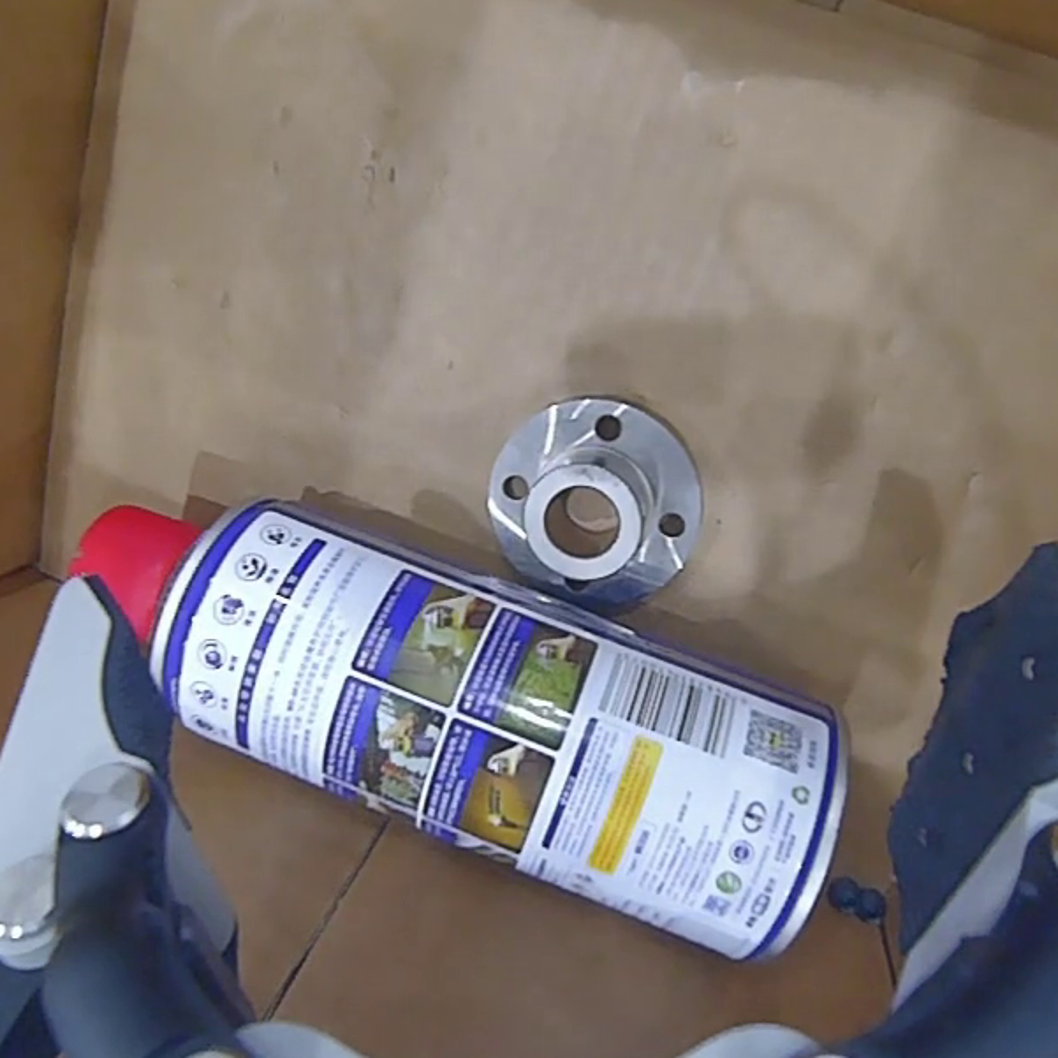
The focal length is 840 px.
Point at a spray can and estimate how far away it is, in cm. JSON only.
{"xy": [497, 726], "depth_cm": 18.2}
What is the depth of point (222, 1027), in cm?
6.8
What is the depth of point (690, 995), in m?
0.196
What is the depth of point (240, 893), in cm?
18.5
